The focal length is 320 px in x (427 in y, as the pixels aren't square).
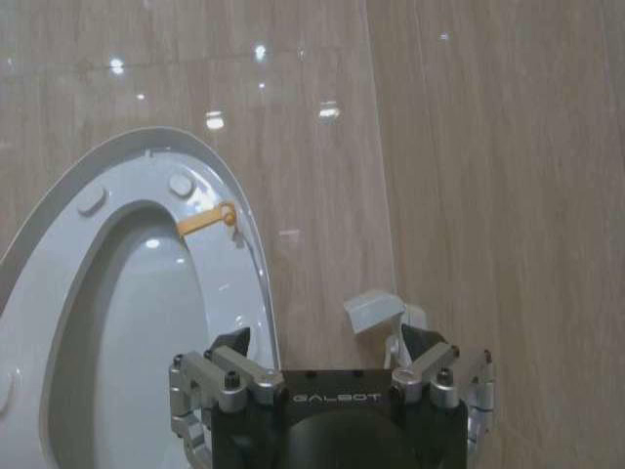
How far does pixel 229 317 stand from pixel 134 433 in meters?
0.198

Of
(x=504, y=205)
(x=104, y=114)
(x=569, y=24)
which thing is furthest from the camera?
(x=104, y=114)

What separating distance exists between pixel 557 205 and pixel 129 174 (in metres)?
0.561

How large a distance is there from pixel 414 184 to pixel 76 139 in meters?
0.764

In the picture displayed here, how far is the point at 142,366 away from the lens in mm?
456

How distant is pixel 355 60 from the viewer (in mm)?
817

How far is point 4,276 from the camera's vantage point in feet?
1.408

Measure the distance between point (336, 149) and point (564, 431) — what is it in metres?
0.589

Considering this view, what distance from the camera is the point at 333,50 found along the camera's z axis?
813 mm

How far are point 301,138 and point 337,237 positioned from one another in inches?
8.04

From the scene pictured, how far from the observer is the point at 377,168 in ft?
2.574

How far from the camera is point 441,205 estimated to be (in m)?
0.568

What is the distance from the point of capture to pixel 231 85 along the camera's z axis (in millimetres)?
775

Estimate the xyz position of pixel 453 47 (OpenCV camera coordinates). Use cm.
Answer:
(21.4, -22.1, 48.9)

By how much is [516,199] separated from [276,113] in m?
0.556

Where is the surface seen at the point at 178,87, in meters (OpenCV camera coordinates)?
(-0.330, -0.270, 0.759)

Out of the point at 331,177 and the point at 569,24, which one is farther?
the point at 331,177

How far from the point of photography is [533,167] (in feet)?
1.161

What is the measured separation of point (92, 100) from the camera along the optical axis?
0.732m

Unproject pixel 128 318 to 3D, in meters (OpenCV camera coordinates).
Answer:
(-0.278, 0.090, 0.467)

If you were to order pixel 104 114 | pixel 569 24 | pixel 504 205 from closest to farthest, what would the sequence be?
pixel 569 24 < pixel 504 205 < pixel 104 114

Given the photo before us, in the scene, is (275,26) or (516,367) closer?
(516,367)
